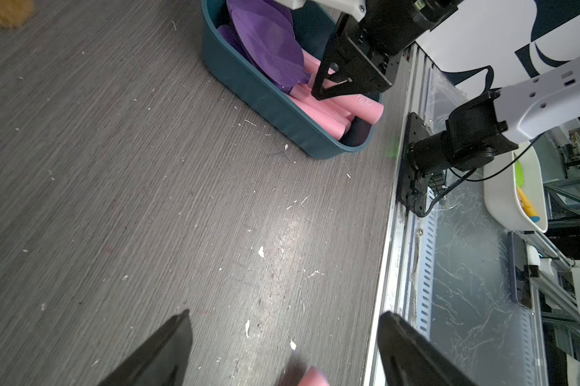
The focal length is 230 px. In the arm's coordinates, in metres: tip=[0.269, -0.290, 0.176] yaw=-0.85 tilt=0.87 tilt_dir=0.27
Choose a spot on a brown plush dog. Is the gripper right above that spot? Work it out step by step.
Brown plush dog: pixel (14, 13)
Where the gripper would land: (208, 294)
Gap right in the image ≈ -0.182 m
Gap up in the image ≈ 0.216 m
Image right, in the arm's axes = (cos(yaw), sin(yaw)) = (cos(-0.85), sin(-0.85)) = (0.660, -0.751)
Image up, in the arm's axes = (-sin(yaw), cos(yaw)) = (0.751, 0.660)
Move = gap right × image right + gap up × image up = -0.182 × (0.660, -0.751) + 0.216 × (0.751, 0.660) = (0.042, 0.279) m
Goal = tip + move = (0.269, -0.290) + (0.042, 0.279) = (0.311, -0.011) m
Distance to move = √(0.042² + 0.279²) = 0.282 m
Lined up (within 0.02 m)? 0.282 ≥ 0.02, so no
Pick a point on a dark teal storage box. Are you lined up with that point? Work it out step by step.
Dark teal storage box: pixel (230, 67)
Where the gripper would land: (208, 294)
Gap right in the image ≈ -0.004 m
Gap up in the image ≈ 0.223 m
Image right, in the arm's axes = (cos(yaw), sin(yaw)) = (cos(-0.85), sin(-0.85)) = (0.660, -0.751)
Image up, in the arm's axes = (-sin(yaw), cos(yaw)) = (0.751, 0.660)
Move = gap right × image right + gap up × image up = -0.004 × (0.660, -0.751) + 0.223 × (0.751, 0.660) = (0.165, 0.150) m
Goal = tip + move = (0.269, -0.290) + (0.165, 0.150) = (0.434, -0.140) m
Distance to move = √(0.165² + 0.150²) = 0.223 m
Lined up (within 0.02 m)? 0.223 ≥ 0.02, so no
